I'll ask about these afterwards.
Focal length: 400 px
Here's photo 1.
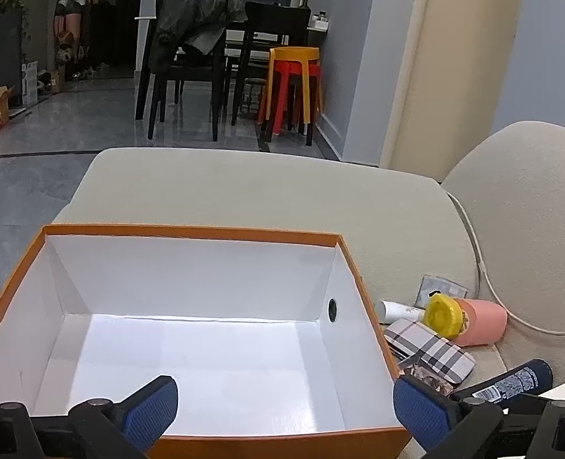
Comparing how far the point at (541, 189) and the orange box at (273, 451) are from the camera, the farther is the point at (541, 189).
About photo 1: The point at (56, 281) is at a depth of 36.9 cm.
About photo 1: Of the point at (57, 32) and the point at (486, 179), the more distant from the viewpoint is the point at (57, 32).
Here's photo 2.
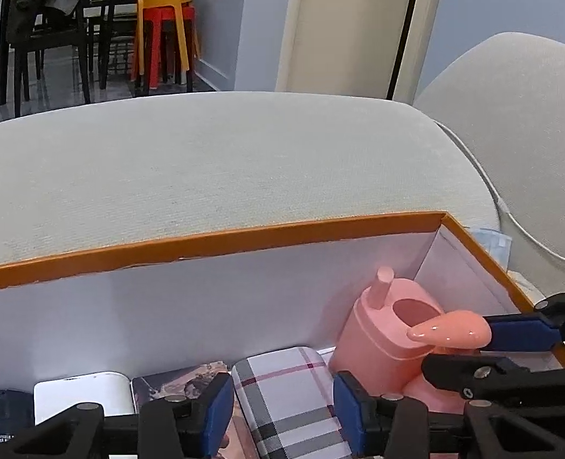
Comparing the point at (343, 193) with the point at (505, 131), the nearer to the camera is the point at (343, 193).
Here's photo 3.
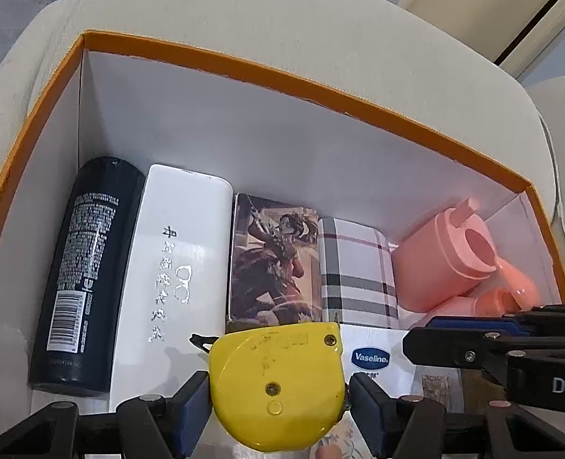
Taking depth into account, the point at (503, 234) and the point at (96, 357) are 26.9 cm apart.
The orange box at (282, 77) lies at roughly 18.5 cm from the camera.
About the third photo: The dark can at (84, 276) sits 16.8 cm from the camera.
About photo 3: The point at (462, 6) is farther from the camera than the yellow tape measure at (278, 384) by 140.6 cm.
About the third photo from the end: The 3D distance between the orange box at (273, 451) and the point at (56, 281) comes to 29.4 cm.
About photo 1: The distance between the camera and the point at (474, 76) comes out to 175.7 cm.
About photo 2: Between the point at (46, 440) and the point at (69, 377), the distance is 16.5 cm.
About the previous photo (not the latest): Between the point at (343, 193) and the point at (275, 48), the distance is 146.4 cm.
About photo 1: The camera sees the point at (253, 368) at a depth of 37.0 cm.
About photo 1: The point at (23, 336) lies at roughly 29.3 cm from the camera.
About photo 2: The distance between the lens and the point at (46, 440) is 6.9 cm.
